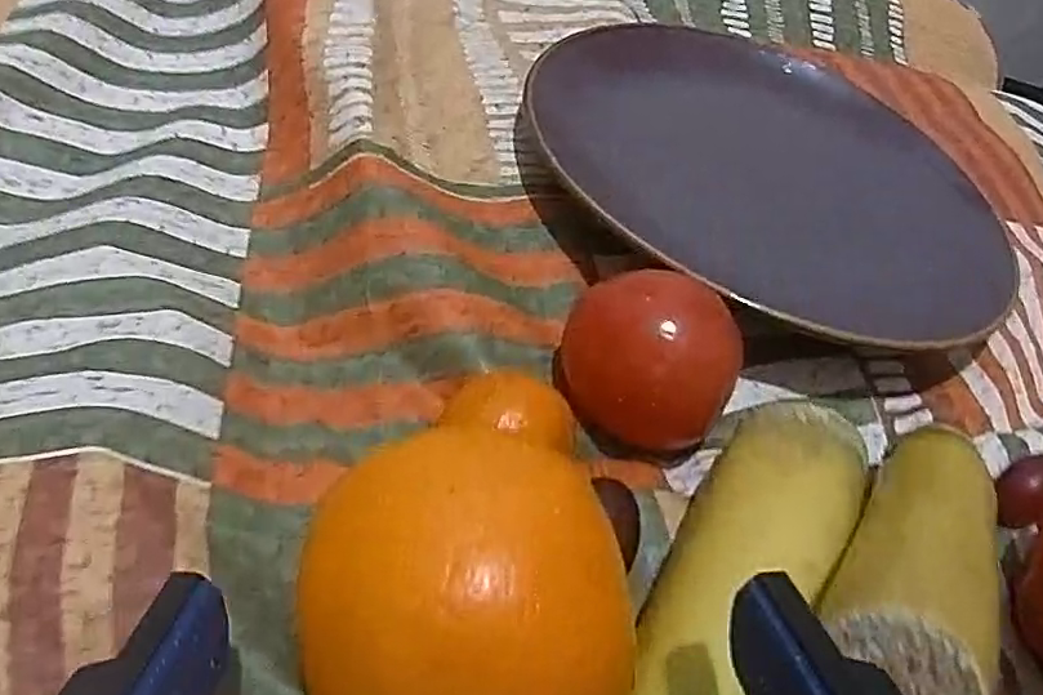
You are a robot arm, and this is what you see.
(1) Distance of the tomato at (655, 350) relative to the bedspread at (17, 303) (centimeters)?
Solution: Between the bedspread at (17, 303) and the tomato at (655, 350), the distance is 16.9 centimeters.
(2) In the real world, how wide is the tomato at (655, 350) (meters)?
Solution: Width-wise, the tomato at (655, 350) comes in at 0.044 meters.
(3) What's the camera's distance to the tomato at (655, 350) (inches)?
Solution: The tomato at (655, 350) sits 7.3 inches from the camera.
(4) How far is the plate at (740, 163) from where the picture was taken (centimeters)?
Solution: The distance between the lens and the plate at (740, 163) is 28.0 centimeters.
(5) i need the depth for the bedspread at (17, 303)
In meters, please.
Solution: The distance between the lens and the bedspread at (17, 303) is 0.191 meters.
